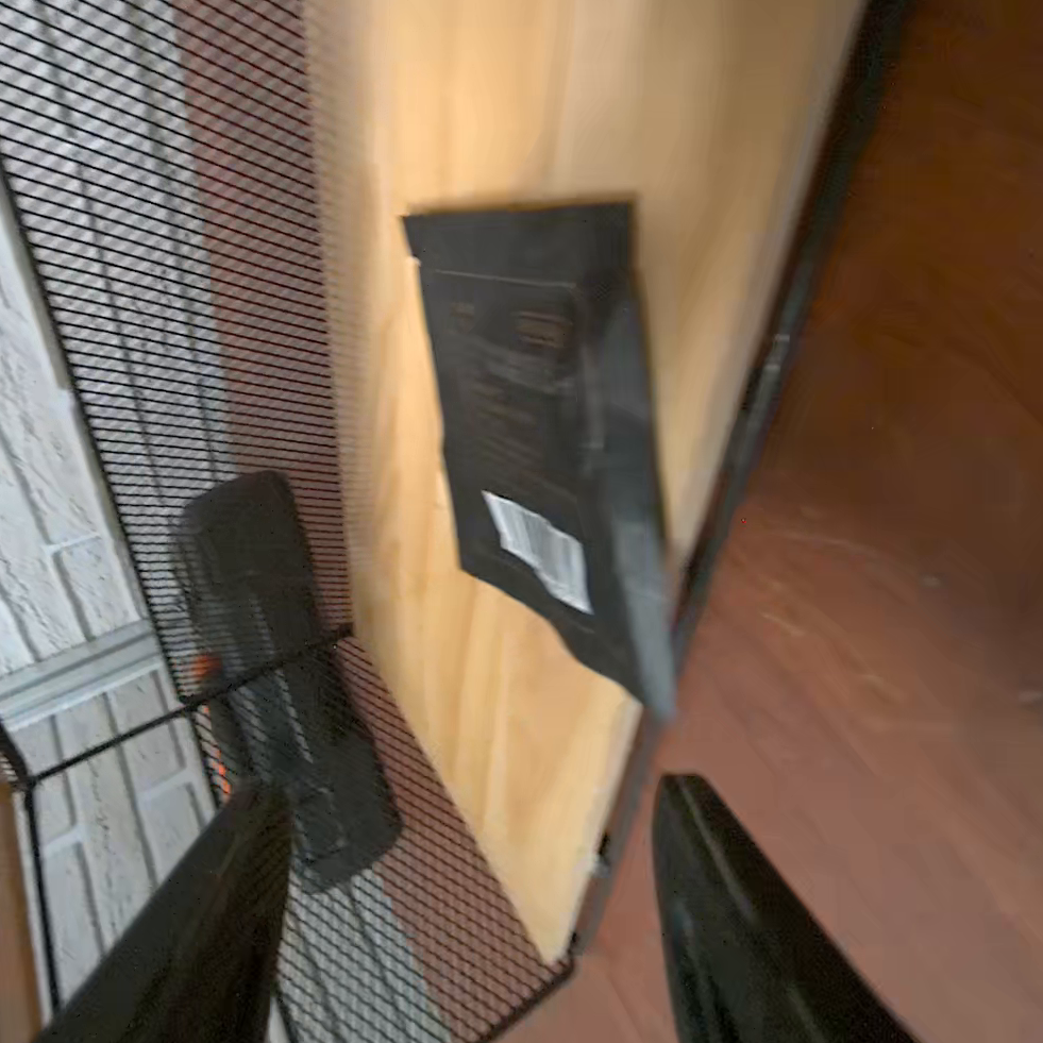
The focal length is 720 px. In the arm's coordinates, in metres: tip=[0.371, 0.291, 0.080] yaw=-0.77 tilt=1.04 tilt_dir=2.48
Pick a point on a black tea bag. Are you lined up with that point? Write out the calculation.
Black tea bag: pixel (533, 318)
Going straight down, the gripper lands at: (820, 622)
Offset right in the picture ≈ -0.068 m
Offset up in the picture ≈ 0.030 m
Picture right, in the arm's axes = (cos(yaw), sin(yaw)) = (cos(-0.77), sin(-0.77)) = (0.718, -0.696)
Picture up, in the arm's axes = (-sin(yaw), cos(yaw)) = (0.696, 0.718)
Move = offset right × picture right + offset up × picture up = -0.068 × (0.718, -0.696) + 0.030 × (0.696, 0.718) = (-0.028, 0.069) m
New position = tip + move = (0.371, 0.291) + (-0.028, 0.069) = (0.343, 0.360) m
Distance to move = √((-0.028)² + 0.069²) = 0.074 m
Lined up (within 0.02 m)? 0.074 ≥ 0.02, so no
